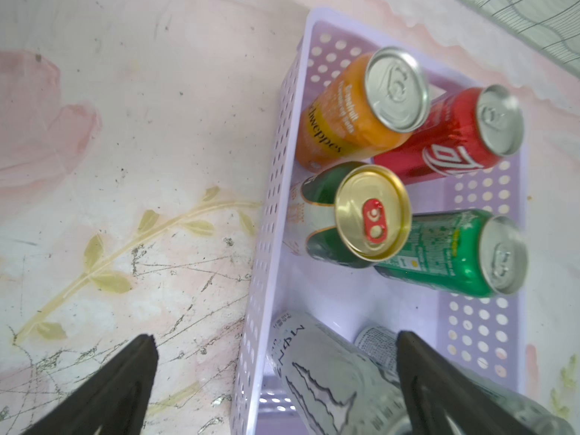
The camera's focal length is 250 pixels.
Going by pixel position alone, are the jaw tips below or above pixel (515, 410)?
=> Above
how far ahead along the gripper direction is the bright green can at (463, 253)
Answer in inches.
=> 3.4 in
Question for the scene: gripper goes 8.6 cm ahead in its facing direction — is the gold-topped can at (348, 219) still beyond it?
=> No
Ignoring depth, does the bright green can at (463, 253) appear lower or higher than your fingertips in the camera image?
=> Higher
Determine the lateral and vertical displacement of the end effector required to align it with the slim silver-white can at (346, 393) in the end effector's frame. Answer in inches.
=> 1.4 in right, 1.9 in down
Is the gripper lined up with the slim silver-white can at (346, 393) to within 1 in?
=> No
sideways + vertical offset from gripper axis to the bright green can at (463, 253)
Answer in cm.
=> 13.7 cm right, 2.4 cm down
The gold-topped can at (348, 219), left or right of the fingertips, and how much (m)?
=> 0.042 m right
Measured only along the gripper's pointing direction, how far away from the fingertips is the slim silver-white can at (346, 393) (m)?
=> 0.011 m
